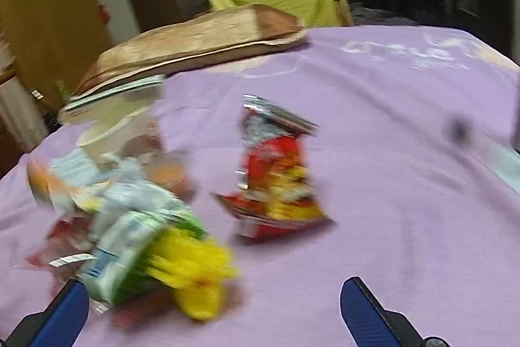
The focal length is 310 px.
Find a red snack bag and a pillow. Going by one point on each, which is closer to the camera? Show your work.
Red snack bag: at (272, 201), depth ~ 21.2 cm
Pillow: at (216, 37), depth ~ 63.7 cm
Comparison: 21.2 < 63.7
Closer: red snack bag
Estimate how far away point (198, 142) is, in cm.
36.9
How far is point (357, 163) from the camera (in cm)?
25.8
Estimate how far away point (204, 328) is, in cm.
17.3
